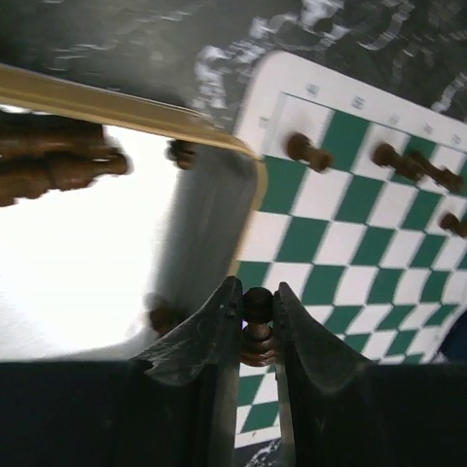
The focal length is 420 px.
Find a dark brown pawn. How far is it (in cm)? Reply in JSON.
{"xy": [257, 333], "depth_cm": 13.3}
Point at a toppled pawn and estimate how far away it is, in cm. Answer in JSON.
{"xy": [300, 150], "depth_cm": 25.3}
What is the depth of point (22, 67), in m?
0.178
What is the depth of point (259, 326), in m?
0.133
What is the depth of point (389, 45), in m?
0.258
